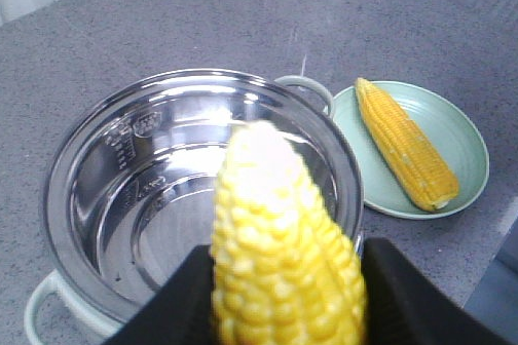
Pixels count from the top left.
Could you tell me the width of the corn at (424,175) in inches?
Measured across, the corn at (424,175) comes to 2.1 inches.
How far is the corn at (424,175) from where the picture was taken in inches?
The camera depth at the corn at (424,175) is 21.0 inches.
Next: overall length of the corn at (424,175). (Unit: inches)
The physical length of the corn at (424,175) comes to roughly 6.8 inches.
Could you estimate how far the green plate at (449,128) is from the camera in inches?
The camera depth at the green plate at (449,128) is 23.6 inches.
